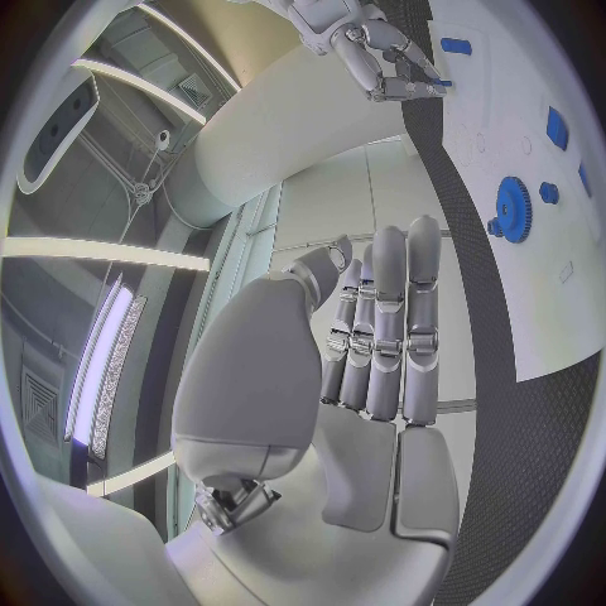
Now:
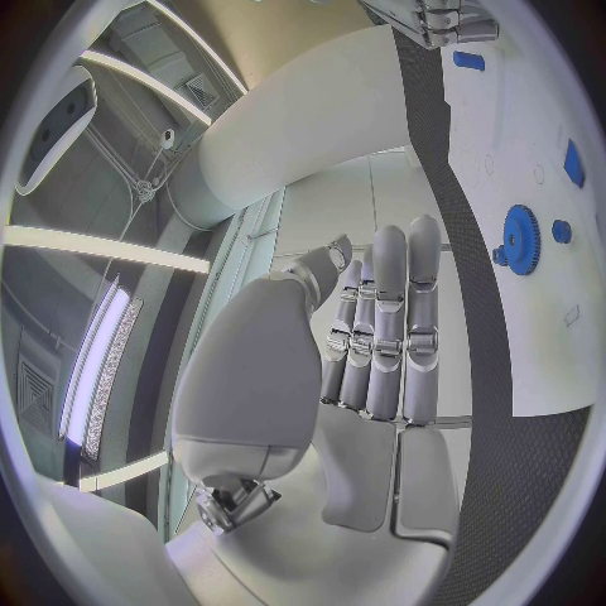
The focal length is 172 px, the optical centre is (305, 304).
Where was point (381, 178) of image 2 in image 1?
[378, 168]
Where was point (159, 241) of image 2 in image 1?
[158, 242]
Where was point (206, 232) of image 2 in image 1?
[205, 231]
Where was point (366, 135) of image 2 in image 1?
[362, 126]
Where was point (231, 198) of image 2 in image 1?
[229, 196]
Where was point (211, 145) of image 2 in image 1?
[206, 145]
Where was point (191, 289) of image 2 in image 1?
[192, 288]
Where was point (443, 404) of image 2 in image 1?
[446, 389]
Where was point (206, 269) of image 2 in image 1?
[206, 267]
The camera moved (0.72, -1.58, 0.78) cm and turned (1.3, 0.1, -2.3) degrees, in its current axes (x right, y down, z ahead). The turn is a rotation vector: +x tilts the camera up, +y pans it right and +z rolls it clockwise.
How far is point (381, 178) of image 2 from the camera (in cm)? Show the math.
In image 1: (378, 168)
Lens distortion: too large to triangulate
Estimated depth ≈ 127.3 cm
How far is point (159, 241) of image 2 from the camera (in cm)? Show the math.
In image 1: (158, 242)
Lens distortion: too large to triangulate
Estimated depth ≈ 129.9 cm
